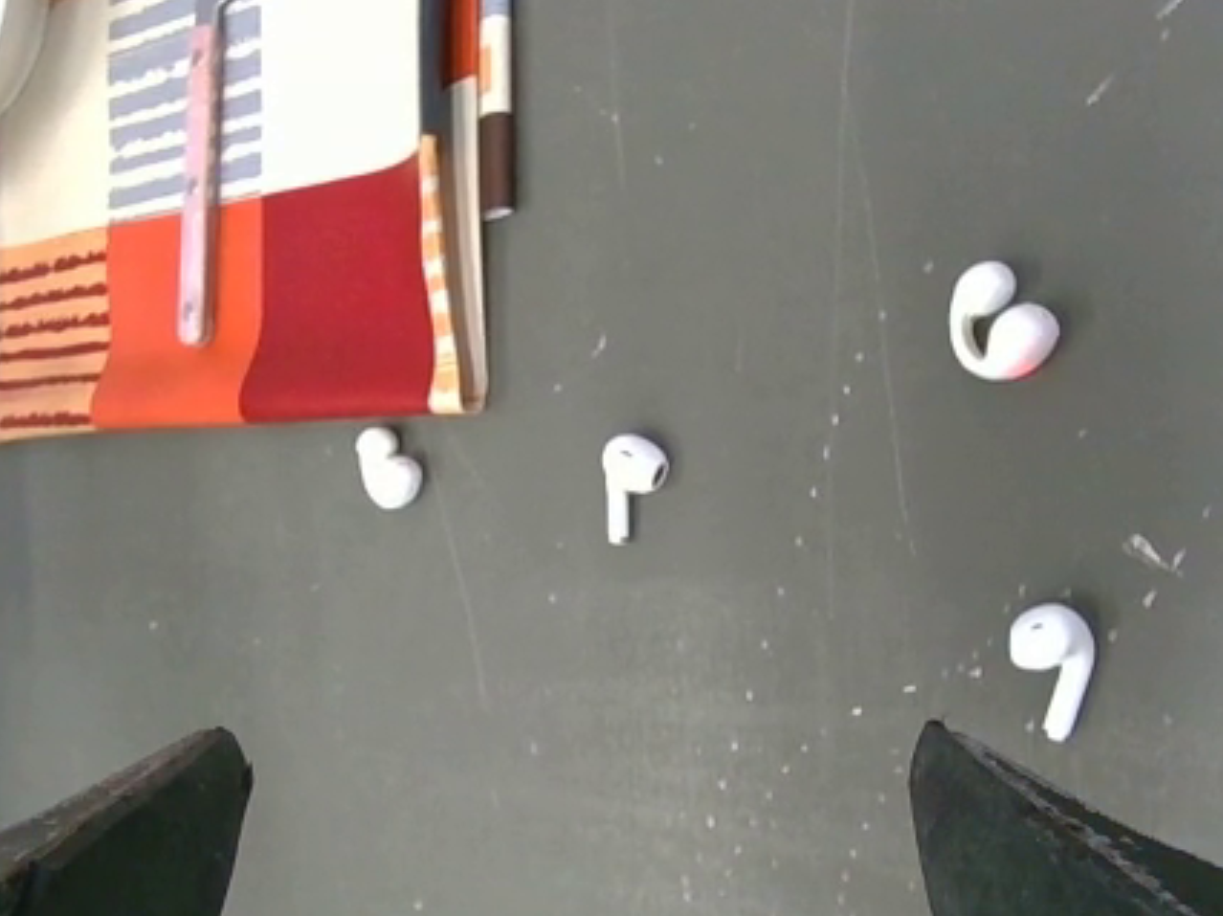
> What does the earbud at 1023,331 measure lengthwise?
Best guess, 0.027m.
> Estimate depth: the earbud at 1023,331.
0.256m or so.
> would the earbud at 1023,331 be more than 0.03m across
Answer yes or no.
No
